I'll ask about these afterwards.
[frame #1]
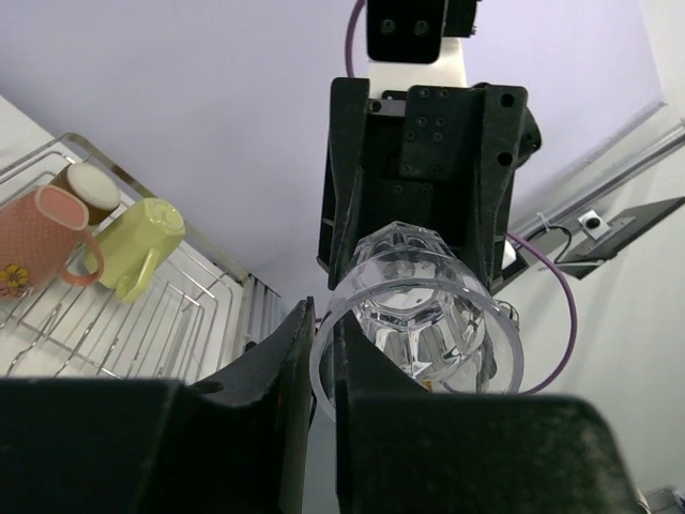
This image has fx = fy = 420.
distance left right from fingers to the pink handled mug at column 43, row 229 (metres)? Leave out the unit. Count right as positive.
-0.271
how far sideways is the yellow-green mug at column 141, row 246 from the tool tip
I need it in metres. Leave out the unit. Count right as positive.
-0.238
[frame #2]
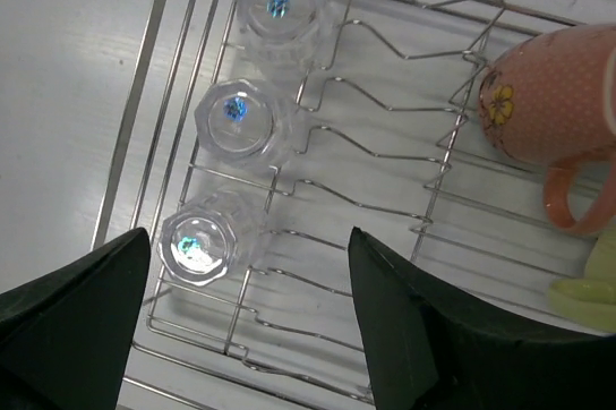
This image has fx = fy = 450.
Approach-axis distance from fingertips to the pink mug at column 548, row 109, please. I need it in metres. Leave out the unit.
0.091
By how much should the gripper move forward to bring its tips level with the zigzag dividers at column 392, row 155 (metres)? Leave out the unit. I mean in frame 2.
0.148
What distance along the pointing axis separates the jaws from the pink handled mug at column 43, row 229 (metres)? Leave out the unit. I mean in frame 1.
0.179
